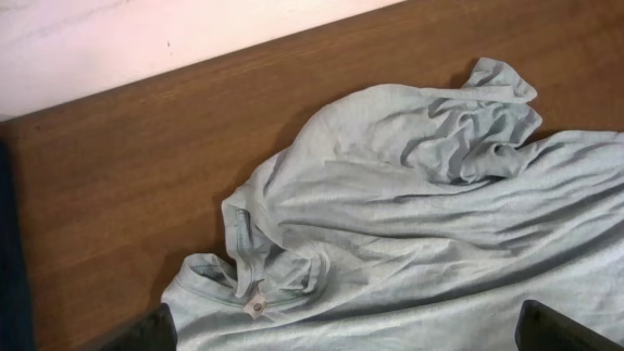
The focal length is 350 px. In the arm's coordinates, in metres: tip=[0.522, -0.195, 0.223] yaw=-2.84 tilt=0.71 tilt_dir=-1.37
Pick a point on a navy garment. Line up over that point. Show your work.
Navy garment: pixel (17, 349)
Going straight down, the gripper lands at: (324, 295)
Offset right in the image ≈ -0.234 m
Offset up in the image ≈ -0.042 m
Image right, in the arm's axes = (cos(yaw), sin(yaw)) = (cos(-2.84), sin(-2.84)) = (-0.955, -0.297)
Image up, in the arm's axes = (-sin(yaw), cos(yaw)) = (0.297, -0.955)
Move = offset right × image right + offset up × image up = -0.234 × (-0.955, -0.297) + (-0.042) × (0.297, -0.955) = (0.211, 0.110) m
New position = tip + move = (0.522, -0.195) + (0.211, 0.110) = (0.733, -0.085) m
Distance to move = √(0.211² + 0.110²) = 0.238 m
Lined up already (within 0.02 m)? 0.238 ≥ 0.02, so no
